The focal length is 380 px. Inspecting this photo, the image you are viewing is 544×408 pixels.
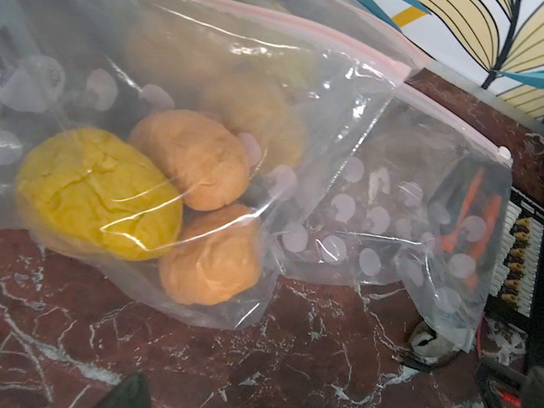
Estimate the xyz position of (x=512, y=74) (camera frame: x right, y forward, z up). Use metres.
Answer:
(0.309, 0.429, 0.156)

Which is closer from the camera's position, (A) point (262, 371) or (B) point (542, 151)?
(A) point (262, 371)

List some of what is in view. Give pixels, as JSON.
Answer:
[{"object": "clear zipper bag", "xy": [79, 29]}]

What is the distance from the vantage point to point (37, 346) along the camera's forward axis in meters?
0.292

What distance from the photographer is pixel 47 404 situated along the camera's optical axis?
11.33 inches

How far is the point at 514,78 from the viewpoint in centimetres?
43.3

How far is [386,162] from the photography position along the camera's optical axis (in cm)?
38.3

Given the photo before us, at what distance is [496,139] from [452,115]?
9.0 cm

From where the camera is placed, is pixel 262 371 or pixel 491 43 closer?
pixel 262 371

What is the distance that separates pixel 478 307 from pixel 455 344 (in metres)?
0.042

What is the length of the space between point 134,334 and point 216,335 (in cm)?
5.8

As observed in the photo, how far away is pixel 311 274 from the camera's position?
34.4 cm

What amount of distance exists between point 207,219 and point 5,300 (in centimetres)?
15.0

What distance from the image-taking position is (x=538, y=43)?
377mm

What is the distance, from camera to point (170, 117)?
0.264 meters

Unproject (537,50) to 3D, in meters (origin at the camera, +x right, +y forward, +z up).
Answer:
(0.312, 0.385, 0.169)

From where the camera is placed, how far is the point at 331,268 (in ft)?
1.146
